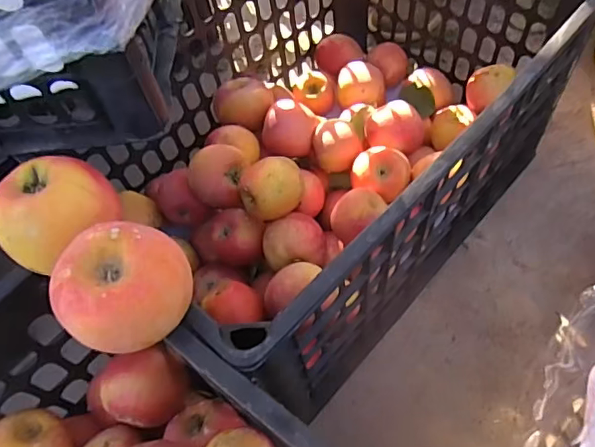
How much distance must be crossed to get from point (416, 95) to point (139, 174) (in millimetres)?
358

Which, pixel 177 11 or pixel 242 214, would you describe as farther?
pixel 242 214

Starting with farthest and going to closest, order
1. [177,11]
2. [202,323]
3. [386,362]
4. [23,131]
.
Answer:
[386,362], [177,11], [23,131], [202,323]

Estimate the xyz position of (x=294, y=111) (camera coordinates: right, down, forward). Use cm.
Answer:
(-0.1, -12.8, 59.4)

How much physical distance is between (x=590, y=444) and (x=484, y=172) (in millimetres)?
298

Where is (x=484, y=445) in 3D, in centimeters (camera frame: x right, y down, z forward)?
(19.1, 22.5, 51.6)

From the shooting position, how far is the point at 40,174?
1.034 feet

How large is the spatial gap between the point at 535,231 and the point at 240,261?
0.366 metres

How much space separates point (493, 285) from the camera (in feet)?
1.967

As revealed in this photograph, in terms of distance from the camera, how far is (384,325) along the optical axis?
568 millimetres

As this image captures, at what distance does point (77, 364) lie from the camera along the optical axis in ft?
1.437

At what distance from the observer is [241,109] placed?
1.994 feet

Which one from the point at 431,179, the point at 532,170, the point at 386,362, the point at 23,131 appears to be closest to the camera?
the point at 431,179

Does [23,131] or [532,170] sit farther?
[532,170]

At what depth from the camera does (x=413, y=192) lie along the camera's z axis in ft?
1.143

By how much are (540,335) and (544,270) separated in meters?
0.083

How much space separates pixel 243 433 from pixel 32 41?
0.898 feet

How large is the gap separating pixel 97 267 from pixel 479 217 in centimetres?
48.7

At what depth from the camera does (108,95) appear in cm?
35.5

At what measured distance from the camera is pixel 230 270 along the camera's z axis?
1.857 feet

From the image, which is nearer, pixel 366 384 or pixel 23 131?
pixel 23 131

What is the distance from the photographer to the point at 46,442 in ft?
1.241

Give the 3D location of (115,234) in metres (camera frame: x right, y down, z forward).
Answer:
(-0.094, 0.006, 0.279)
